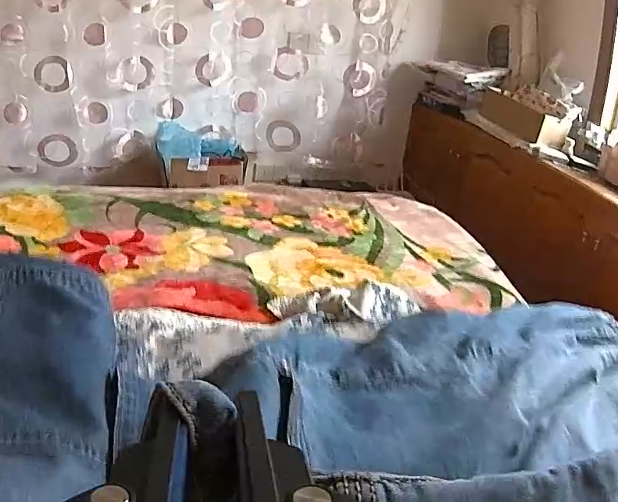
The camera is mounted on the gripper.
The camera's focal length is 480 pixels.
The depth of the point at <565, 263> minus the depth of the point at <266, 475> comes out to 4.6 ft.
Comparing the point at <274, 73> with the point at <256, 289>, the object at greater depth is the point at <274, 73>.
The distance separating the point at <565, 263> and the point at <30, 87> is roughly 6.5 ft.
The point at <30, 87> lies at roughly 4.9 ft from the camera.
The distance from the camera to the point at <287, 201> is 4.3 ft.
